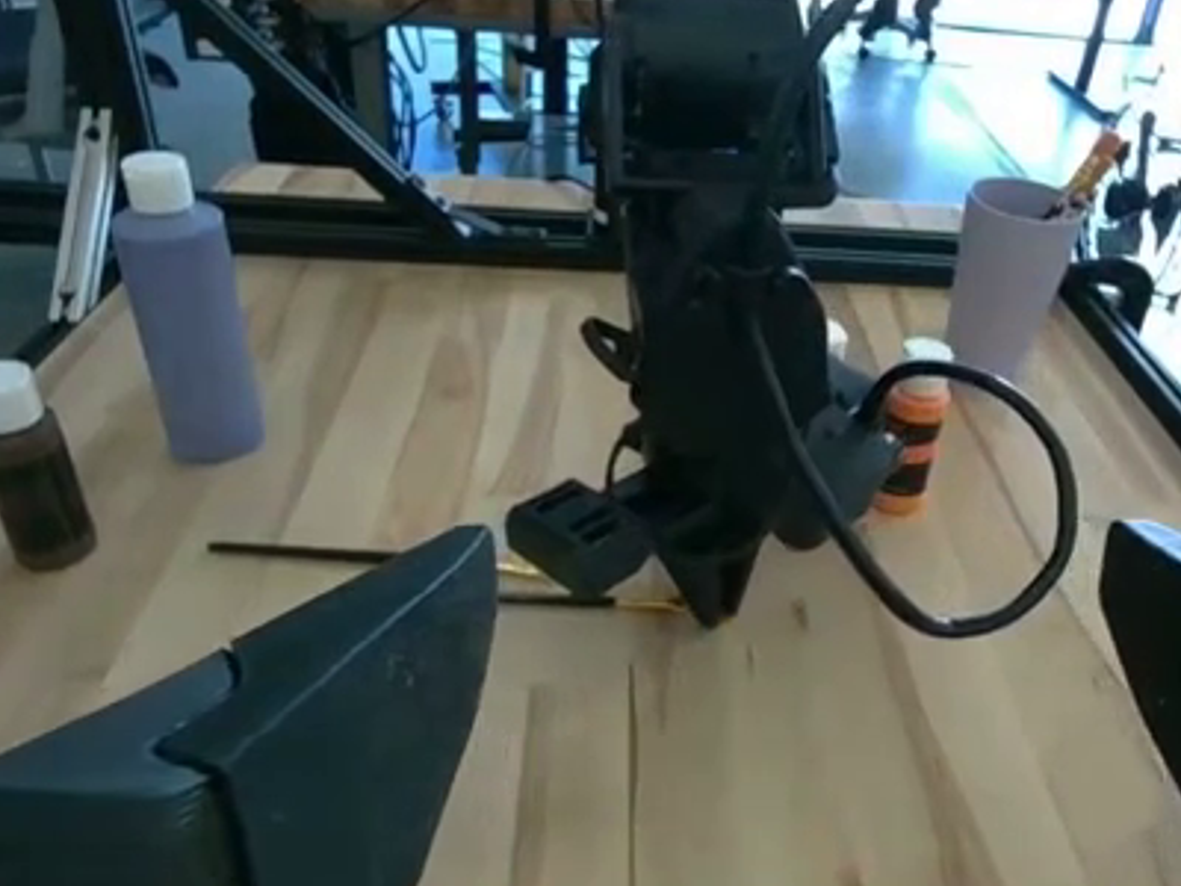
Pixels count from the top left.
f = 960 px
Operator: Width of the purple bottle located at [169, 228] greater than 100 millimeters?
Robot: No.
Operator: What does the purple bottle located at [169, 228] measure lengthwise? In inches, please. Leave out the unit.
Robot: 6.4
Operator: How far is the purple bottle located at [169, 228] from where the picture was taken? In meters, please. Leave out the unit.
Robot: 0.454
